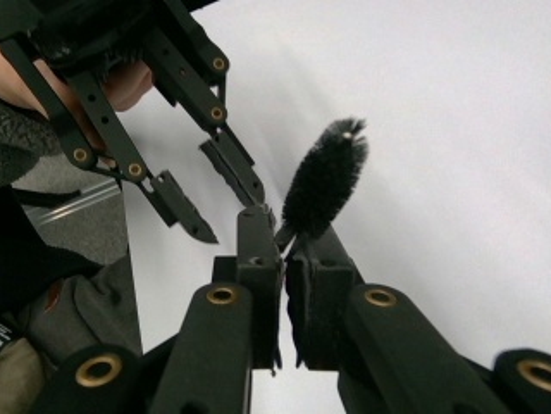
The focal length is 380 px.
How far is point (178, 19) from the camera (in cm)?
16.6
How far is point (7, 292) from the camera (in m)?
0.380
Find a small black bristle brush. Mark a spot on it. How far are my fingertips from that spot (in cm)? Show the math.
Where the fingertips would meet: at (269, 235), depth ≈ 11.2 cm
Small black bristle brush: at (328, 171), depth ≈ 8.1 cm
Forward = object depth - fingertip depth = 8.1 - 11.2 = -3.1 cm
Right of the fingertips ≈ 1.0 cm
Down from the fingertips ≈ -1.6 cm
Distance = sqrt(forward^2 + right^2 + down^2) = sqrt((-3.1)^2 + 1.0^2 + (-1.6)^2) = 3.6 cm
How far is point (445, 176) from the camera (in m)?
0.224
